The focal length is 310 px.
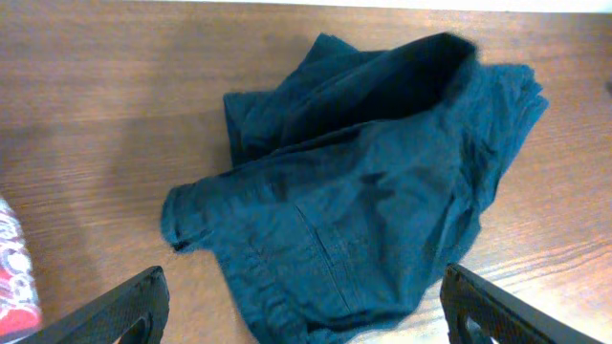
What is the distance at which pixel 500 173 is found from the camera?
1.352ft

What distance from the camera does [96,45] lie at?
1.046 feet

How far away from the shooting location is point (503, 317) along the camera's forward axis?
0.067 m

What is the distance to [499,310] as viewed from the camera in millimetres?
68

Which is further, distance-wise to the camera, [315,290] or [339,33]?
[339,33]

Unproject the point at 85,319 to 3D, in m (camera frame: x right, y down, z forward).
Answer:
(-0.045, 0.030, 0.063)

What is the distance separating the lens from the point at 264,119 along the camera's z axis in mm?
316

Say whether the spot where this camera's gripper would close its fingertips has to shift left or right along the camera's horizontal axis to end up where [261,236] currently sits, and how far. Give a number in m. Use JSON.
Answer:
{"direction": "left", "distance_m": 0.041}

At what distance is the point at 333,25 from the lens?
0.418m

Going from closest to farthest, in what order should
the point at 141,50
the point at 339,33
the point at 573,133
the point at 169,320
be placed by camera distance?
the point at 169,320 → the point at 141,50 → the point at 339,33 → the point at 573,133

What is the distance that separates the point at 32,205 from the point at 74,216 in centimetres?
3.2

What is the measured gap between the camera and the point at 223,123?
1.088ft

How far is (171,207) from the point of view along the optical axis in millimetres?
222

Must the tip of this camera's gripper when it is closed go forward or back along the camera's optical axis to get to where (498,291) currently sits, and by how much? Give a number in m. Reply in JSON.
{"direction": "back", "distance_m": 0.022}

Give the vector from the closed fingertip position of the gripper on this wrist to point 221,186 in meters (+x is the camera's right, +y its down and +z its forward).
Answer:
(-0.057, -0.024, 0.116)

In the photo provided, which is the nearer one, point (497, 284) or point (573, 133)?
point (497, 284)

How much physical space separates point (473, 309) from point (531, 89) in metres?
0.507

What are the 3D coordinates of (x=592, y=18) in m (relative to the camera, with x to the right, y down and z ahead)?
(0.576, -0.312, 0.623)

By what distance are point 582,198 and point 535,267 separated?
0.512ft

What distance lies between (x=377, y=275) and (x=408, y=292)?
0.121 ft

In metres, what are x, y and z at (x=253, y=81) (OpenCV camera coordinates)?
(-0.062, -0.105, 0.357)

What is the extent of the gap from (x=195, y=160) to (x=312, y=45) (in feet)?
0.690

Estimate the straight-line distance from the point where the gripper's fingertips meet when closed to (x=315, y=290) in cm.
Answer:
20.9

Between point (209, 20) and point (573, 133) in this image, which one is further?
point (573, 133)

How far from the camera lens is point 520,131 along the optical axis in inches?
17.52

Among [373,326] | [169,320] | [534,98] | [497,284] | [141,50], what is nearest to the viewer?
[169,320]

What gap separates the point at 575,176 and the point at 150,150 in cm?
58.0
